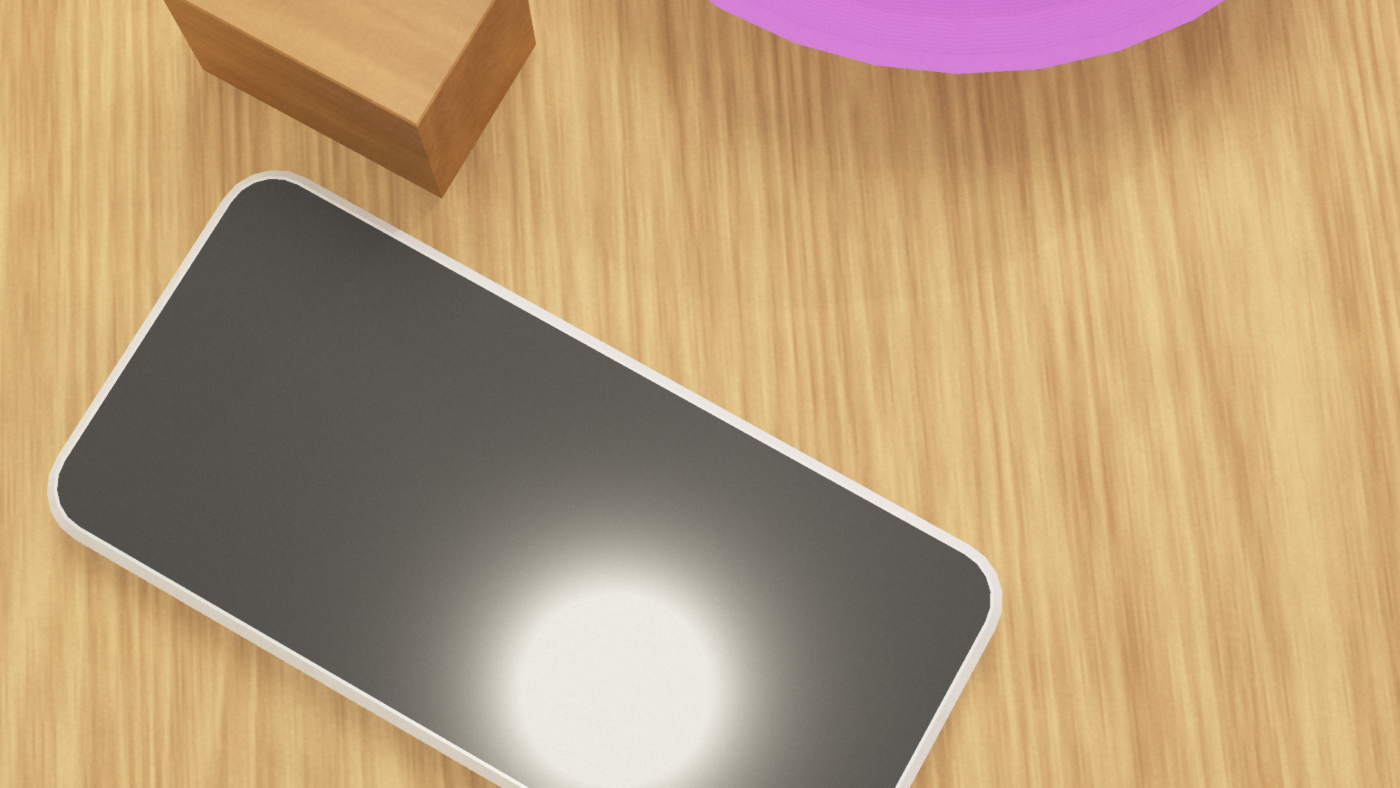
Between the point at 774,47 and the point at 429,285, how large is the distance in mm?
72

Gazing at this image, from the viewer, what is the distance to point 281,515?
1.219 feet

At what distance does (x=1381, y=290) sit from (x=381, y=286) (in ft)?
0.541

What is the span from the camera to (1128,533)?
379mm

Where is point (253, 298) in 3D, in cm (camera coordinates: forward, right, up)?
(38.0, -7.2, 1.5)

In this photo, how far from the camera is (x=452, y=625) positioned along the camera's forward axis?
36.8 centimetres

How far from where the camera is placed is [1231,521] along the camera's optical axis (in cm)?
38.0

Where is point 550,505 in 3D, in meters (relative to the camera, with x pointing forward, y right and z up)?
(0.372, -0.024, -0.018)

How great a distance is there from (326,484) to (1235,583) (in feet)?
0.481

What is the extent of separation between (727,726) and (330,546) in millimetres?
69

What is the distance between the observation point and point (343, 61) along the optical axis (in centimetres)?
36.0

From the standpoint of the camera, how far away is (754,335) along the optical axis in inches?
15.23

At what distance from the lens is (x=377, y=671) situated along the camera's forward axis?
1.200 ft

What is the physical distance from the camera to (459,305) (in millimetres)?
379

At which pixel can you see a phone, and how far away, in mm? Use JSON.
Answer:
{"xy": [509, 523], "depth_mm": 371}
